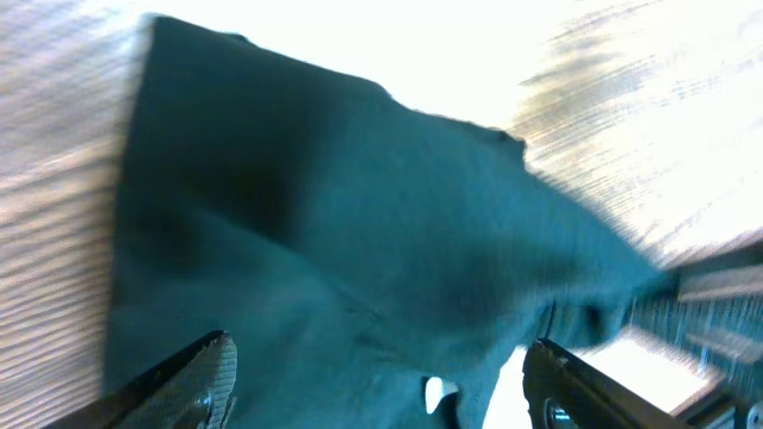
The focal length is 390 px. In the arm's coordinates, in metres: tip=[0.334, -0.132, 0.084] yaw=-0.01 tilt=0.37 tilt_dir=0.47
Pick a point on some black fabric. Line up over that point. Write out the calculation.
Black fabric: at (342, 230)
Going straight down, the gripper lands at: (317, 235)
Gap right in the picture ~ 0.012 m
Gap up in the picture ~ 0.002 m
Picture right, in the arm's axes = (cos(yaw), sin(yaw)) = (cos(-0.01), sin(-0.01)) = (1.000, -0.010)
Picture up, in the arm's axes = (-sin(yaw), cos(yaw)) = (0.010, 1.000)
Move = gap right * picture right + gap up * picture up = 0.012 * (1.000, -0.010) + 0.002 * (0.010, 1.000) = (0.012, 0.002) m
New position = tip + move = (0.334, -0.132) + (0.012, 0.002) = (0.346, -0.130) m
Distance to move = sqrt(0.012**2 + 0.002**2) = 0.012 m
Lined up before the move (within 0.02 m)? 0.012 < 0.02, so yes
